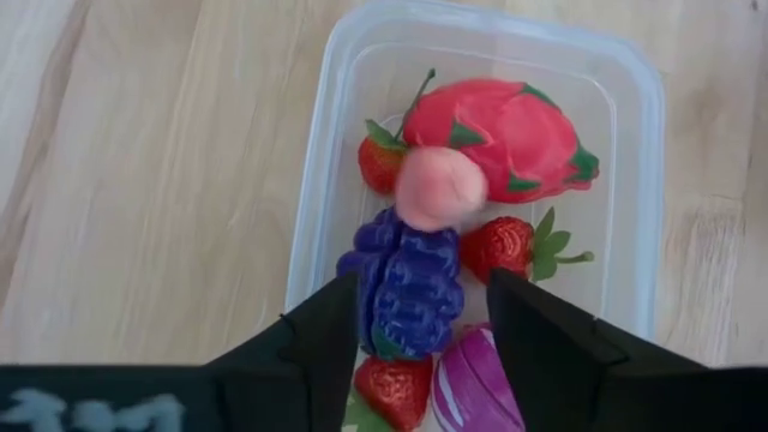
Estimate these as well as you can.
How far across, left or right, is the red dragon fruit located at x=516, y=132 from the jaws? Don't use digits.
four centimetres right

how far till the fingertips are even with the red dragon fruit located at x=516, y=132
Don't use digits.
four centimetres

How far back from the lens is the pale pink peach located at x=441, y=190? Don't use digits.
thirteen centimetres

Relative to the gripper's current aim, how far over and up or down is the pale pink peach located at x=441, y=190? Don't use digits.
one centimetre right, two centimetres up

In the end effector frame, what up/down move lines me up with the red dragon fruit located at x=516, y=132? Don't use digits.
four centimetres up

